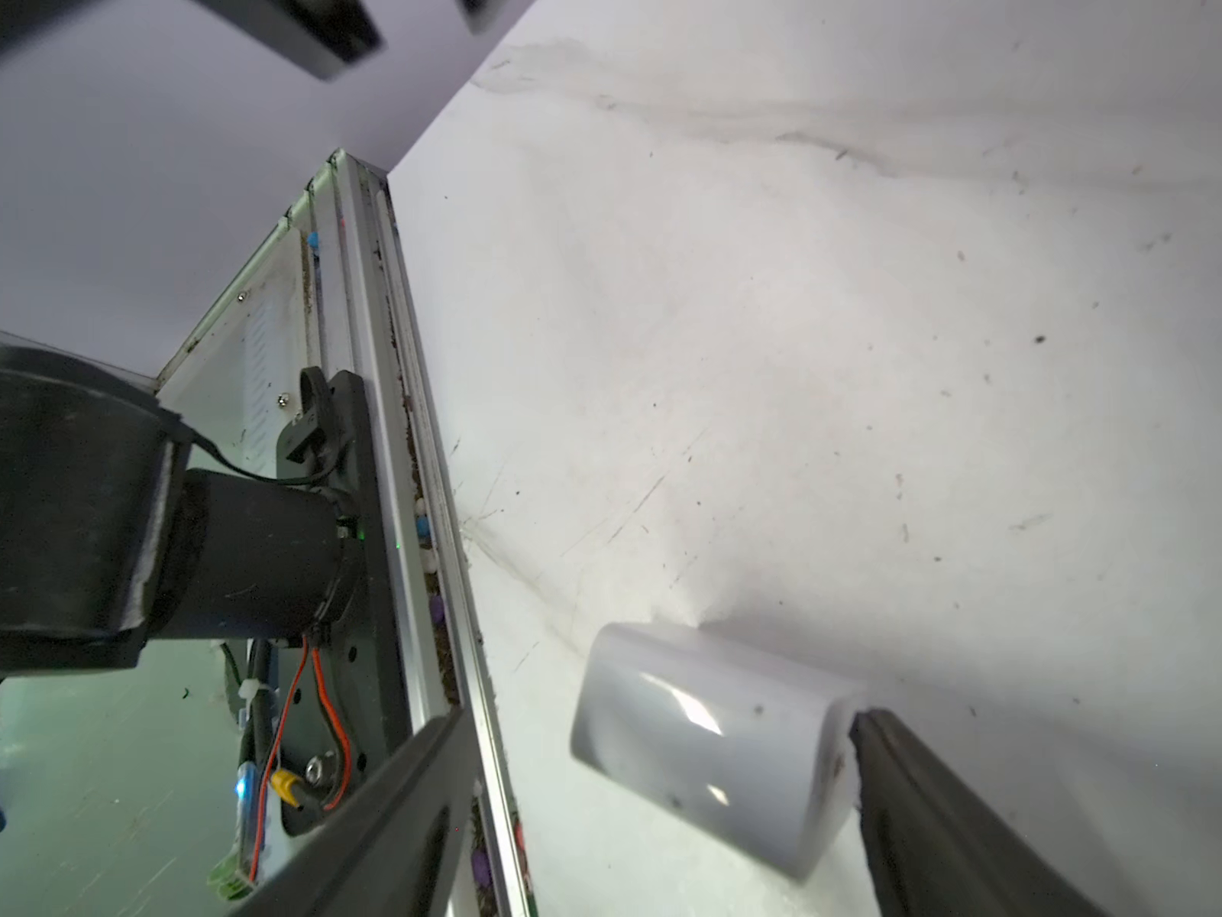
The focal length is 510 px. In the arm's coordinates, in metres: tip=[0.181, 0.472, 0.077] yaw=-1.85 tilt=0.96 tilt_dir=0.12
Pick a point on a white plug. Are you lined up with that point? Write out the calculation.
White plug: pixel (712, 747)
Spot straight below the gripper: (668, 739)
Error right in the image ~ 0.009 m
Error up in the image ~ -0.001 m
Image right, in the arm's axes = (cos(yaw), sin(yaw)) = (cos(-1.85), sin(-1.85)) = (-0.276, -0.961)
Image up, in the arm's axes = (-sin(yaw), cos(yaw)) = (0.961, -0.276)
Move = error right * image right + error up * image up = 0.009 * (-0.276, -0.961) + (-0.001) * (0.961, -0.276) = (-0.003, -0.008) m
Target = tip + move = (0.181, 0.472) + (-0.003, -0.008) = (0.178, 0.464) m
Length of the move = sqrt((-0.003)**2 + (-0.008)**2) = 0.009 m
Lined up (within 0.02 m)? 0.009 < 0.02, so yes
